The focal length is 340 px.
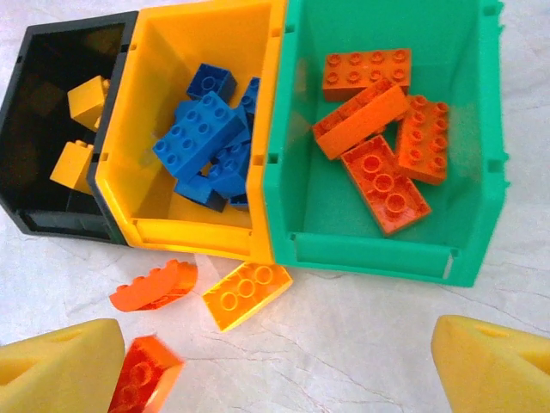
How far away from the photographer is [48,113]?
312 mm

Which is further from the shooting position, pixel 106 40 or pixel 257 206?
pixel 106 40

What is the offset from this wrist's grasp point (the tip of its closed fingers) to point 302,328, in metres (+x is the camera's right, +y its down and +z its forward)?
(0.021, 0.052, 0.151)

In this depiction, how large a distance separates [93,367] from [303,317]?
0.183m

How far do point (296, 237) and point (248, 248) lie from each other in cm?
3.7

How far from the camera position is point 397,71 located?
244 millimetres

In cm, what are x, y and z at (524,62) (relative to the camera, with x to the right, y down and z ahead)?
(18.5, -10.6, 24.3)

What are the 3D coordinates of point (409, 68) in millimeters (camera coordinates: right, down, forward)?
(100, -101, 243)

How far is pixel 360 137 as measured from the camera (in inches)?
9.10

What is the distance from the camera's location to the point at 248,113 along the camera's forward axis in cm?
27.1

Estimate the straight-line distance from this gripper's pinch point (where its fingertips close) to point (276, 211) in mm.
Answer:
111

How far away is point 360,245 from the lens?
20.0cm

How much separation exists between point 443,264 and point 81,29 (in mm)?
326

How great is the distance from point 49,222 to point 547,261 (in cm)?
37.7

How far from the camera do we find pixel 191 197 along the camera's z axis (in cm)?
25.6

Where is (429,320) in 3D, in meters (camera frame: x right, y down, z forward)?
(0.104, 0.074, 0.221)

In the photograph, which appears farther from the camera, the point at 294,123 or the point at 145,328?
the point at 145,328

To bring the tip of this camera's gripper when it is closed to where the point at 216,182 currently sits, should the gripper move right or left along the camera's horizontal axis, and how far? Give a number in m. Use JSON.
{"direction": "left", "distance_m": 0.040}

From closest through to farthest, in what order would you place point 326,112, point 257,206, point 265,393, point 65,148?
point 257,206 → point 265,393 → point 326,112 → point 65,148

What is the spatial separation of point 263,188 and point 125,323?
188 millimetres

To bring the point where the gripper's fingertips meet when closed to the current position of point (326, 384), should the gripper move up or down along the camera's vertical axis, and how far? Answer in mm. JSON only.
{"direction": "down", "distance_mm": 86}

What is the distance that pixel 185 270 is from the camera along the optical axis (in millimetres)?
260

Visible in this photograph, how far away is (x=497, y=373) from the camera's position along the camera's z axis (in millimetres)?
68

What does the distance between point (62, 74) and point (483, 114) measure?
35.4 centimetres

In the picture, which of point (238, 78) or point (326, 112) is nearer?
point (326, 112)

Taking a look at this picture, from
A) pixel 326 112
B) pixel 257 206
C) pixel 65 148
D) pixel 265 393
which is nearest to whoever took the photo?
pixel 257 206

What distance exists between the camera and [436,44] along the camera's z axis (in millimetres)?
237
